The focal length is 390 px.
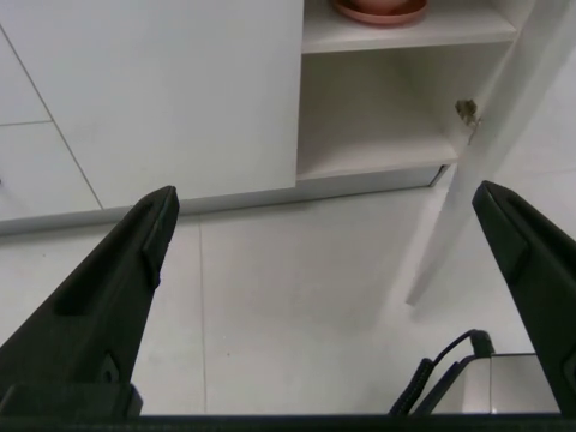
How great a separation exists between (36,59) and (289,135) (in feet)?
1.239

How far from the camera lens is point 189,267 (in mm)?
797

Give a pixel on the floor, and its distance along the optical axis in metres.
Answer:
(277, 299), 0.752 metres

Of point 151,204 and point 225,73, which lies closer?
point 151,204

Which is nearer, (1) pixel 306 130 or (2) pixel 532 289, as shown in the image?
(2) pixel 532 289

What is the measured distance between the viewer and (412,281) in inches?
30.80

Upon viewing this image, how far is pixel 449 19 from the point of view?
65.8cm

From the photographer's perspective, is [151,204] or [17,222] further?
[17,222]

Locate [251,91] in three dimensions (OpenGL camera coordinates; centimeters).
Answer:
(-5.6, 19.1, -61.0)

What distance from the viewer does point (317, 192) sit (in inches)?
35.40

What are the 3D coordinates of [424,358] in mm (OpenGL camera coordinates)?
(243, -254, -684)

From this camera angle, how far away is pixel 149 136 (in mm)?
644

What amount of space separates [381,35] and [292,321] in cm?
51.1

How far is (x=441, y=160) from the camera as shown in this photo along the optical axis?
83.7 centimetres

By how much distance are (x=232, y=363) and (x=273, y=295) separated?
0.146 metres

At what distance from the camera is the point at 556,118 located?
1143 millimetres

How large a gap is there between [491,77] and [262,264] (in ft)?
1.843

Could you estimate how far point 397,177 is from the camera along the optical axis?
35.60 inches
